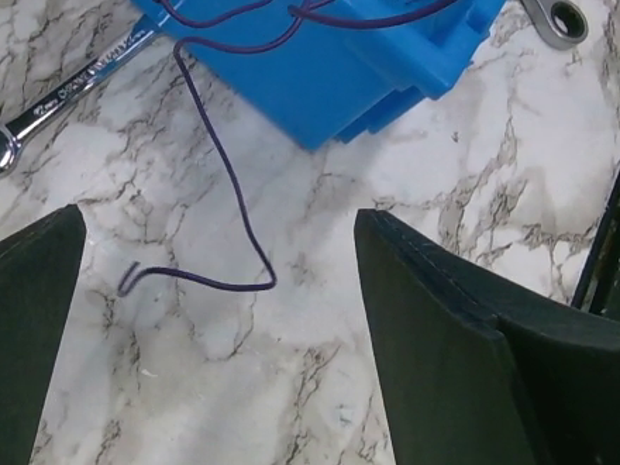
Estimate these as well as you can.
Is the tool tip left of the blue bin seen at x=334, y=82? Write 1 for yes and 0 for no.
1
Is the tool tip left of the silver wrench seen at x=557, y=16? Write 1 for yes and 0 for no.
1
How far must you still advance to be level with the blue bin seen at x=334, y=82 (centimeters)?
That'd be 9.3 centimeters.
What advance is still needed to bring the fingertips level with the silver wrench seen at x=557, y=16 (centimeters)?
Something like 24.2 centimeters.
